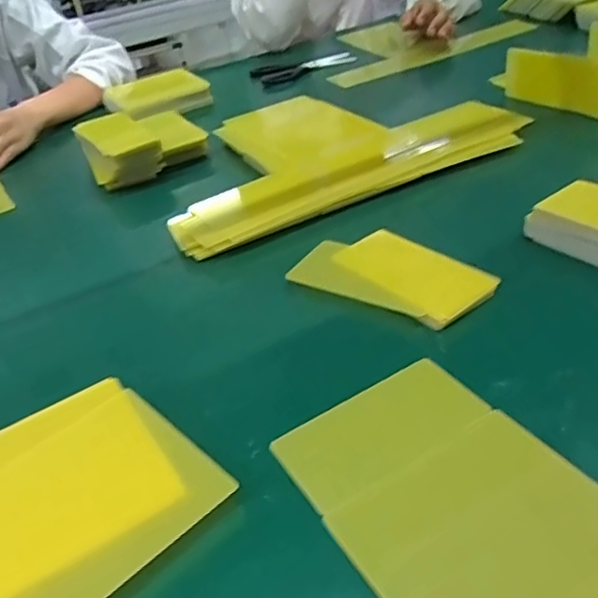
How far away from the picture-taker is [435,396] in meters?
0.427

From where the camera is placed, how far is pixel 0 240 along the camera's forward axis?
0.721 meters

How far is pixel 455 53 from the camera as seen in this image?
1142 mm

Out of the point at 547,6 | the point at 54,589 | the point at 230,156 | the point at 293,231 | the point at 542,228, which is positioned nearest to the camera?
the point at 54,589

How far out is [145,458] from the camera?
1.291 ft

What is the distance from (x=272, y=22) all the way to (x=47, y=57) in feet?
1.332

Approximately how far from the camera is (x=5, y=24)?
1.029m

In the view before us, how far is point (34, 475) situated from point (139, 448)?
0.068m

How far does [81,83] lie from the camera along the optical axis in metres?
0.992

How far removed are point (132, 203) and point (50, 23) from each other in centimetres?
49.9

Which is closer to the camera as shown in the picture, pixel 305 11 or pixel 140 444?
pixel 140 444

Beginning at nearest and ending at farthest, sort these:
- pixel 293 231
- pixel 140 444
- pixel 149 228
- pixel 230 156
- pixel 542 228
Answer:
pixel 140 444 < pixel 542 228 < pixel 293 231 < pixel 149 228 < pixel 230 156

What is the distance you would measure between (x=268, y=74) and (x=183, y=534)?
2.811ft

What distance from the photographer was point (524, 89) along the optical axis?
85.1 cm

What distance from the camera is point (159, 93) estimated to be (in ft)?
3.260

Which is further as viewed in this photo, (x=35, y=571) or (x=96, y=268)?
(x=96, y=268)

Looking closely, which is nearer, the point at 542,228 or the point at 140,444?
the point at 140,444

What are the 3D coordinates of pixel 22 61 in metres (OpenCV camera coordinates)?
(-0.492, -0.423, 1.078)

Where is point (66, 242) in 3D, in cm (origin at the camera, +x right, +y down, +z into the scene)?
(-27.3, -6.6, 70.9)

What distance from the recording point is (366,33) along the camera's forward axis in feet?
4.322

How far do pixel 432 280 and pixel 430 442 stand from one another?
5.91 inches

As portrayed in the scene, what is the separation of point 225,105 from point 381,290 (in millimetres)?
780

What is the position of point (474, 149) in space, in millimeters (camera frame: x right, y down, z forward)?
(210, -179, 724)
